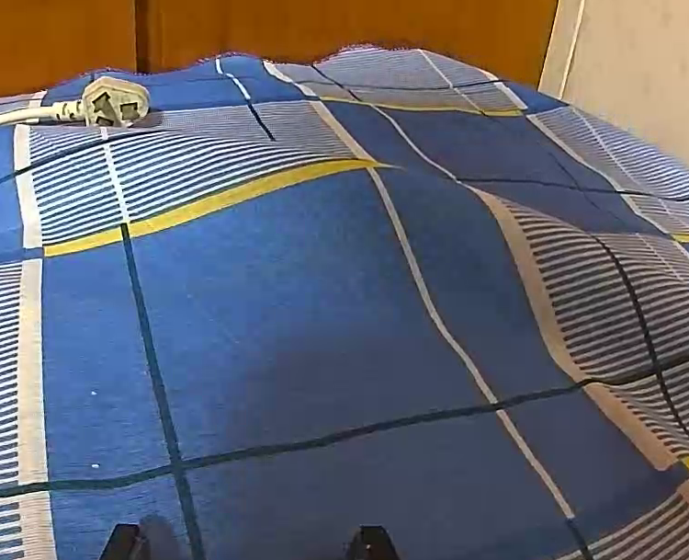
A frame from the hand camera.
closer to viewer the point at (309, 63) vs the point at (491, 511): The point at (491, 511)
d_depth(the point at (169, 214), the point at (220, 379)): 5.3 centimeters
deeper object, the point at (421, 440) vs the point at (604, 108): The point at (604, 108)
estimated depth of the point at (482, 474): 13.9 centimeters
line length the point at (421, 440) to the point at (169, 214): 12.3 centimeters
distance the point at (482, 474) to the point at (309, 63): 38.0 centimeters
